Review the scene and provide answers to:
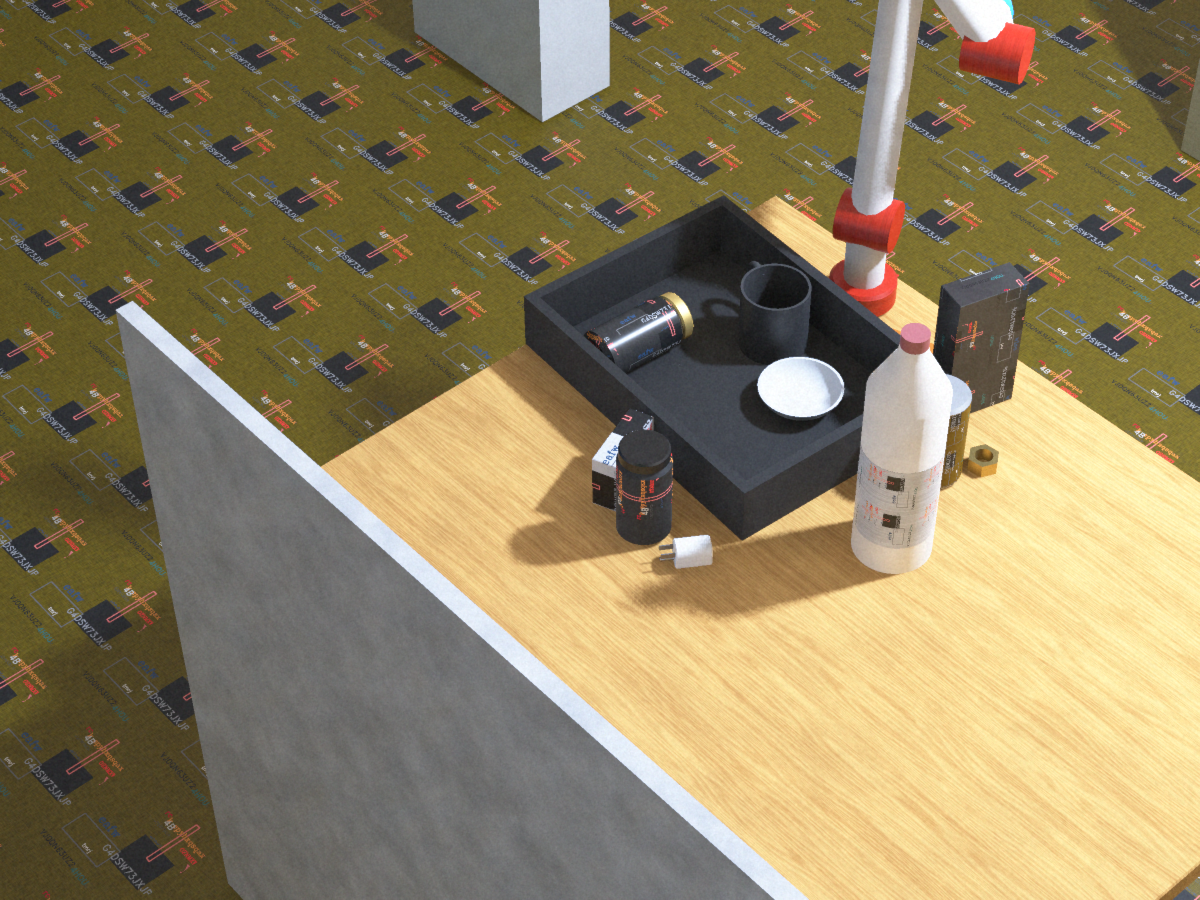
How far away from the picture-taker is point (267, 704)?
2.65 m

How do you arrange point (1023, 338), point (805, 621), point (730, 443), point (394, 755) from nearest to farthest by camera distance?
point (394, 755) < point (805, 621) < point (730, 443) < point (1023, 338)

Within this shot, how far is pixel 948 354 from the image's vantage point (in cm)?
274.0

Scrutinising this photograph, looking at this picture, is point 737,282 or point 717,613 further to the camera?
point 737,282

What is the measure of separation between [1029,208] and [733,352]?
1.31 metres

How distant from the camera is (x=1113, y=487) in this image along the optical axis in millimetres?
2729

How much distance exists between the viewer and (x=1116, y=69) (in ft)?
14.14

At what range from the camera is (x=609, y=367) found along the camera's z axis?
9.060 feet

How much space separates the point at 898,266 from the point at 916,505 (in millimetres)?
1427

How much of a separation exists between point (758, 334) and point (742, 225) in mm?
172

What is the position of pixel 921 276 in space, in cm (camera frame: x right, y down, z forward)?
(51.4, -27.7, 392.5)

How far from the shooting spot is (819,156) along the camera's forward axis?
13.589 ft

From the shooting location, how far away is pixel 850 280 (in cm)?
291.2

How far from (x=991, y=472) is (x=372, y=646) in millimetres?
788

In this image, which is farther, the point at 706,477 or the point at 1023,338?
the point at 1023,338

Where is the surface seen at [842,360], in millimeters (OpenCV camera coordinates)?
(284, -105, 2872)

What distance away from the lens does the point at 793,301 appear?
2889 millimetres
